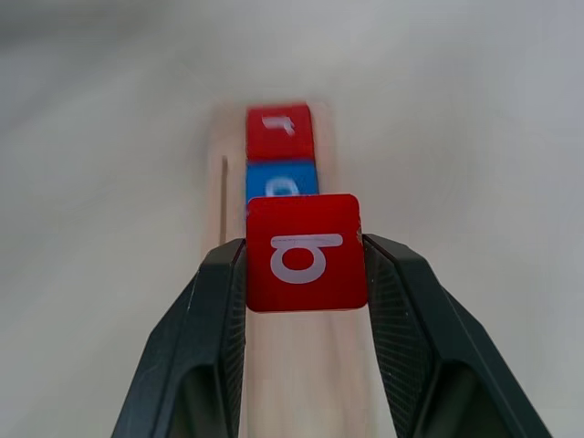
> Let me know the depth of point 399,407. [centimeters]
The camera is separated from point 399,407 by 7.2 cm.
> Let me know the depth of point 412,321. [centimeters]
The camera is separated from point 412,321 by 6.4 cm.
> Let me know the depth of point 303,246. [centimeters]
The camera is separated from point 303,246 by 9.9 cm.
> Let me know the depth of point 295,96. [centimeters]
The camera is separated from point 295,96 by 18.7 cm.
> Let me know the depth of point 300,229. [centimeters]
The camera is separated from point 300,229 by 10.2 cm.
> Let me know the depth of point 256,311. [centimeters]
The camera is separated from point 256,311 by 9.5 cm.
